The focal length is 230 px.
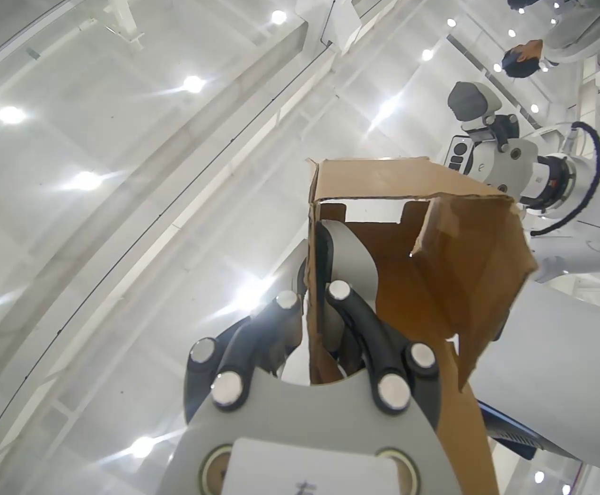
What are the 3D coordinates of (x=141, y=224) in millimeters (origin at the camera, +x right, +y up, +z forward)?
(-2686, 383, 3848)

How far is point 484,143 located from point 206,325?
4502 millimetres

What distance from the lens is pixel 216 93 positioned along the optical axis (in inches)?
156.02

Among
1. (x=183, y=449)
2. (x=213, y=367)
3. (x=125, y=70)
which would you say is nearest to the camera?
(x=183, y=449)

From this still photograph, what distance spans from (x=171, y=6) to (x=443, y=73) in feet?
16.785

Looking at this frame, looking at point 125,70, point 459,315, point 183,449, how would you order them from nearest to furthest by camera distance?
point 183,449, point 459,315, point 125,70

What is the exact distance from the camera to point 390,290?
0.192 m

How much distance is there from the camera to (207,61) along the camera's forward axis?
3.758m

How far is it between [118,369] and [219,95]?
5.140 metres

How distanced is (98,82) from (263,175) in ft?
9.391

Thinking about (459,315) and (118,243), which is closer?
(459,315)

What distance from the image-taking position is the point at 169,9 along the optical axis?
323.3 centimetres

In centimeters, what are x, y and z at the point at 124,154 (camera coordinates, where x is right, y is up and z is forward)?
(-280.9, 148.5, 352.6)

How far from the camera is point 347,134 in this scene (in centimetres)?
435.0

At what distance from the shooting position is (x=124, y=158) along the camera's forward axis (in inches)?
139.61

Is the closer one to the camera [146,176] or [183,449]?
[183,449]

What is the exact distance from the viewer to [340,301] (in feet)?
0.272

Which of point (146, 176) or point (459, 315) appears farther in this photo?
point (146, 176)

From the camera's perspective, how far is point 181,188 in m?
3.981

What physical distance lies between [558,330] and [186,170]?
15.360 ft

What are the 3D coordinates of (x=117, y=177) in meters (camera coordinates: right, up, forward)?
(-2.933, 1.128, 3.568)

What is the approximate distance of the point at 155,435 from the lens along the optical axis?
360.3cm

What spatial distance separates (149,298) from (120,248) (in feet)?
3.361
